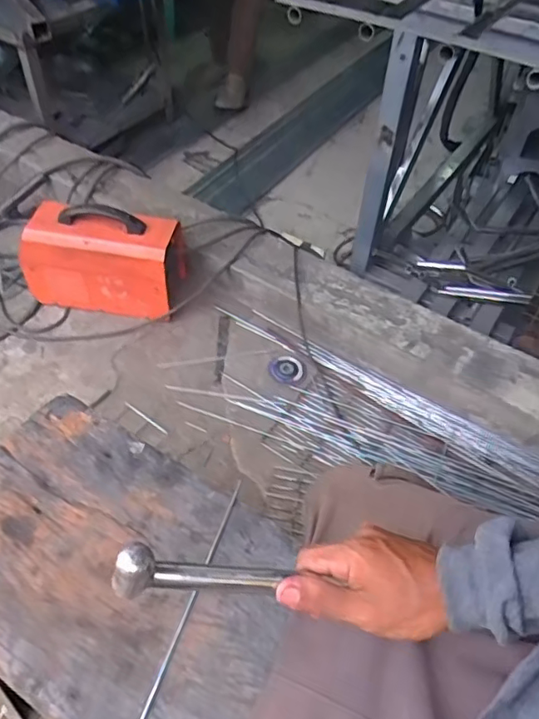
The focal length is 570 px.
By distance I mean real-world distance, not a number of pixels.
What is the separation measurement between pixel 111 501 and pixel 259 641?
209 millimetres

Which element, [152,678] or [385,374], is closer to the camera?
[152,678]

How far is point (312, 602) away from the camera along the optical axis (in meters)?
0.409

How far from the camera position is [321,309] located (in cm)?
121.4

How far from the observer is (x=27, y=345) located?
1.255 metres

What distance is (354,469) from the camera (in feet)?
2.215

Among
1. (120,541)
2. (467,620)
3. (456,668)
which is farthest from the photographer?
(120,541)

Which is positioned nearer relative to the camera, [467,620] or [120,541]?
[467,620]

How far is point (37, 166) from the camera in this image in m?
1.527

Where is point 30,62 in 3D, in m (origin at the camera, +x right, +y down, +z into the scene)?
(-0.729, -0.905, 1.700)

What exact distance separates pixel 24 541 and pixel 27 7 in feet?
5.511

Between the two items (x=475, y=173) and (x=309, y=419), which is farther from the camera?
(x=475, y=173)

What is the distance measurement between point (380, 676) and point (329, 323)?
81.7 cm

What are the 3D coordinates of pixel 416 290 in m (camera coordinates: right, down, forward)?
(0.410, -0.195, 1.583)

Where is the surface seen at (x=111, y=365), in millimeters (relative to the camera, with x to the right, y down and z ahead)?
(-343, 13, 1224)

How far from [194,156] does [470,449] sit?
5.388ft

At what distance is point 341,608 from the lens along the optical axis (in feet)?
1.327

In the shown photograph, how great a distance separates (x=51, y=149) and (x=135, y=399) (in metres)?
0.825

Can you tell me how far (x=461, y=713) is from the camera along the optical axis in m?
0.419

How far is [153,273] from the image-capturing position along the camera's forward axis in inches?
47.07

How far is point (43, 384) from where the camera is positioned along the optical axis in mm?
1183

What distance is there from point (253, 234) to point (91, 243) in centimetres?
37.6

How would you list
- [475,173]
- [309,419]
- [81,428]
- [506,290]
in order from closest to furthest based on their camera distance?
1. [81,428]
2. [309,419]
3. [506,290]
4. [475,173]
